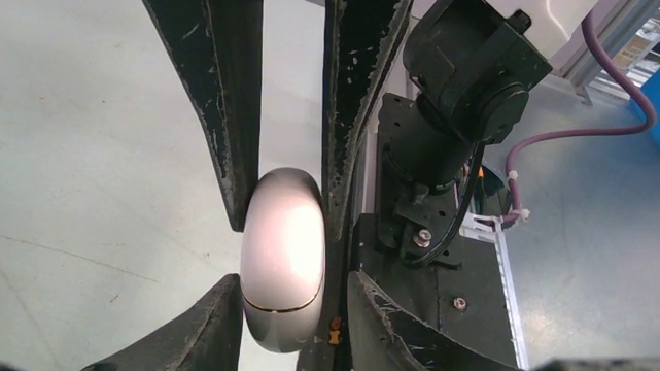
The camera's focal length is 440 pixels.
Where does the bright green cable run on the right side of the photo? The cable running along the right side is purple, not bright green.
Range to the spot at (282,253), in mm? About 111 millimeters
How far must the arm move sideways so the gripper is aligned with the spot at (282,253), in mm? Left: 2 millimeters
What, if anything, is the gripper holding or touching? It is touching a smooth, rounded, pale object that sits between its dark fingers.
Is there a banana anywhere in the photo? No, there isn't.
